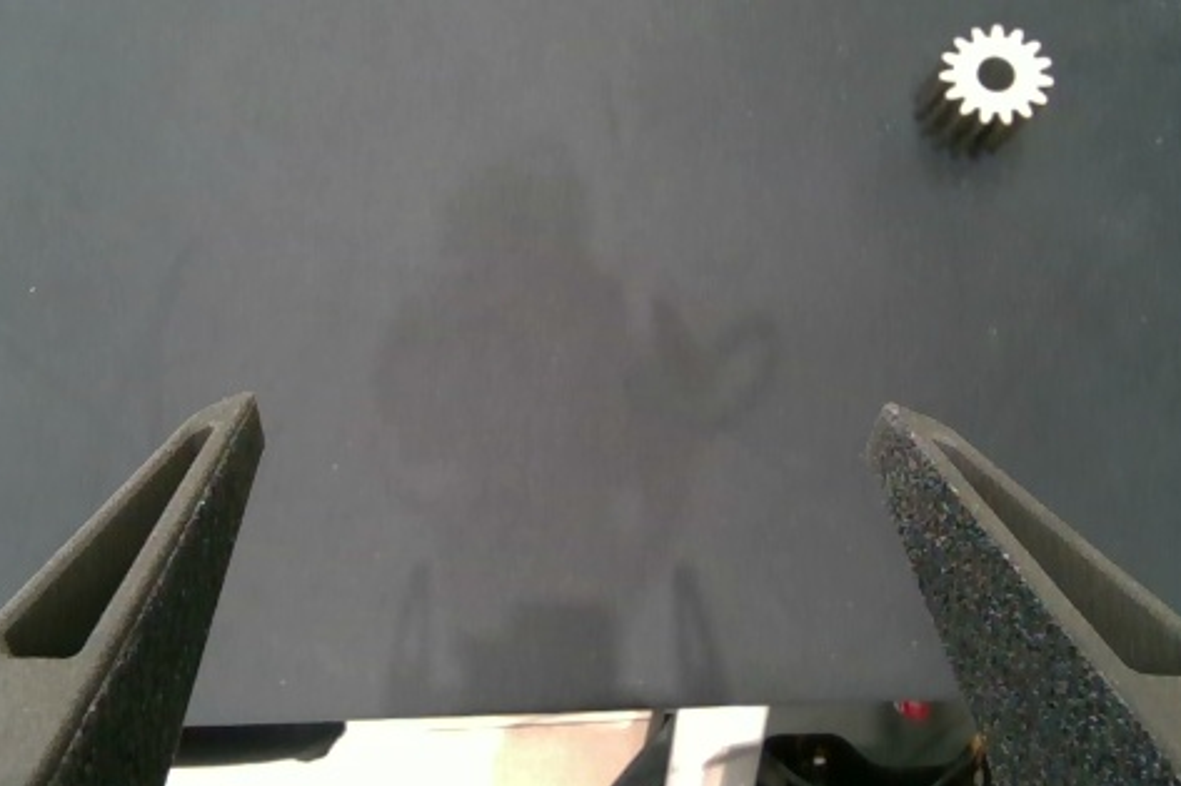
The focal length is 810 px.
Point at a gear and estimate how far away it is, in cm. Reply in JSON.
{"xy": [989, 83], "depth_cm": 32.6}
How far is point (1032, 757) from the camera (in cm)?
8.6
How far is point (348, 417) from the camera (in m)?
0.343
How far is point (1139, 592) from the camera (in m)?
0.087
